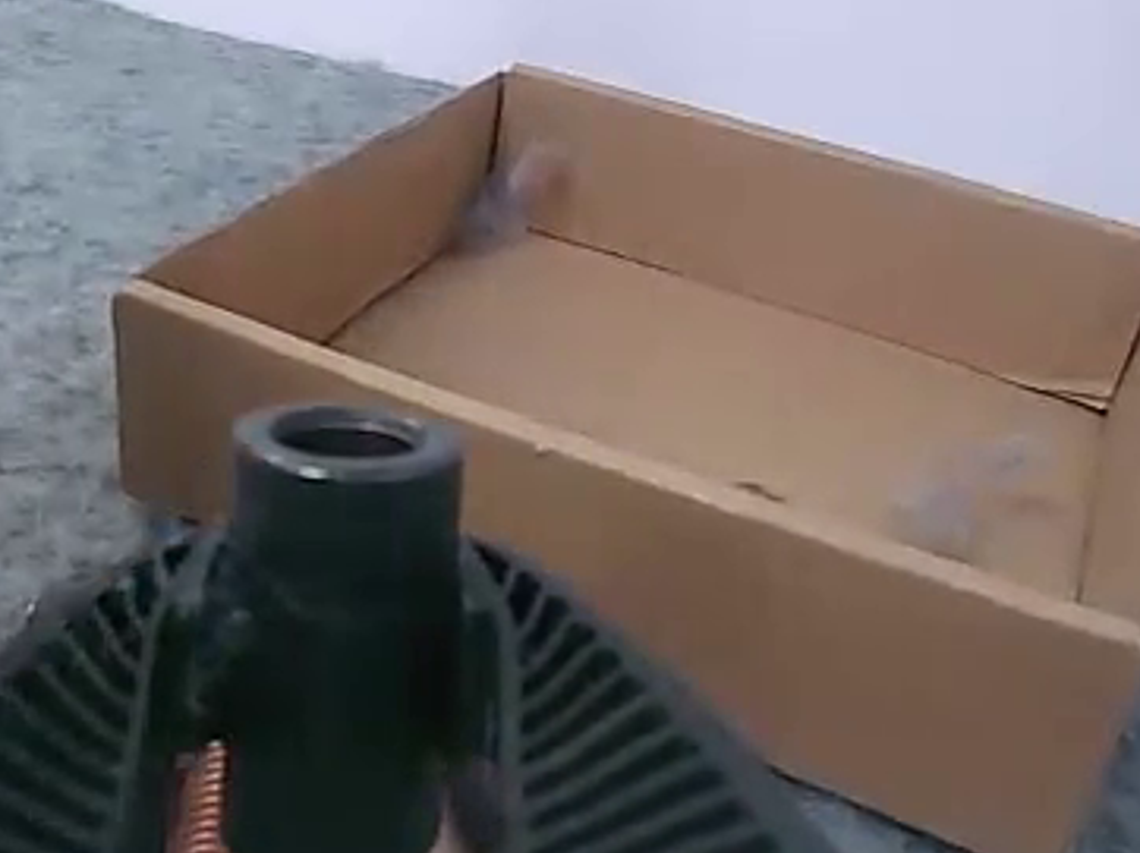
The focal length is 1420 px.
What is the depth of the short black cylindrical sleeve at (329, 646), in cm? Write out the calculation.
Actual span ≈ 1.9 cm
Edges: (225, 646), (461, 646)
Span in pixels = 461 − 225 = 236 px
Depth = focal length × actual span / span in pixels = 1420 × 1.9 / 236 = 11.4 cm
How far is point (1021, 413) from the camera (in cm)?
31.5
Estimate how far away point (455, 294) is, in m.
0.331
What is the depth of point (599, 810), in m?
0.087
